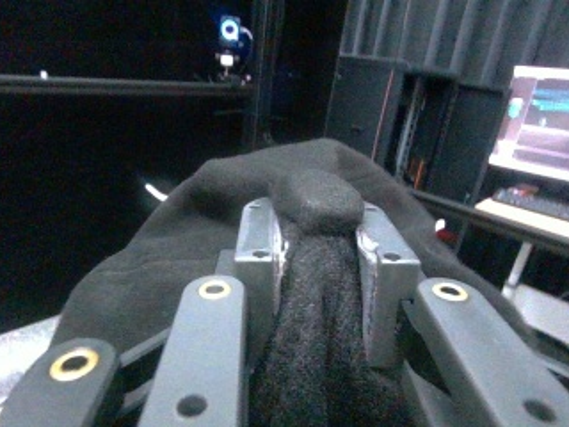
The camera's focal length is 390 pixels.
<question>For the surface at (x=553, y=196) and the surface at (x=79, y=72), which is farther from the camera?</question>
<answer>It's the surface at (x=553, y=196).</answer>
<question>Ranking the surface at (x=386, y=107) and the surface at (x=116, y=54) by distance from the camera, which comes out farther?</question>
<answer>That's the surface at (x=386, y=107).</answer>
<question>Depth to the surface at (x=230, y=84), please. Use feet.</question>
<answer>5 ft or so.</answer>
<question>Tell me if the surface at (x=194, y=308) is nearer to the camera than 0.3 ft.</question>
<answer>yes</answer>
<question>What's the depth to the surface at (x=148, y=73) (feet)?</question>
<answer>Somewhere near 4 ft.</answer>
